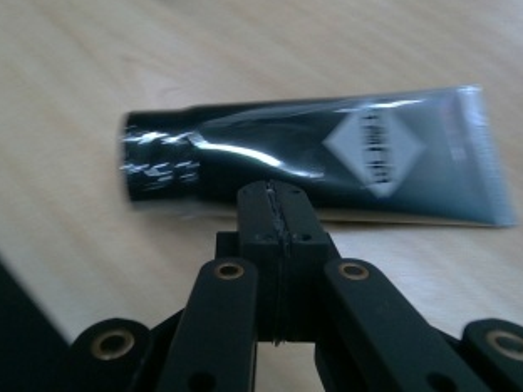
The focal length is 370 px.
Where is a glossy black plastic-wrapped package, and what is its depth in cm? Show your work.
Position in the image: (393, 153)
Opposite edges: (121, 130), (496, 156)
Span in the image = √((496 - 121)² + (156 - 130)²) = 376 px
True span ≈ 14.7 cm
Depth = focal length × true span / span in the image = 370 × 14.7 / 376 = 14.5 cm
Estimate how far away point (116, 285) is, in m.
0.144
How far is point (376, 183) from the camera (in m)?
0.131
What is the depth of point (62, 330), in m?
0.140
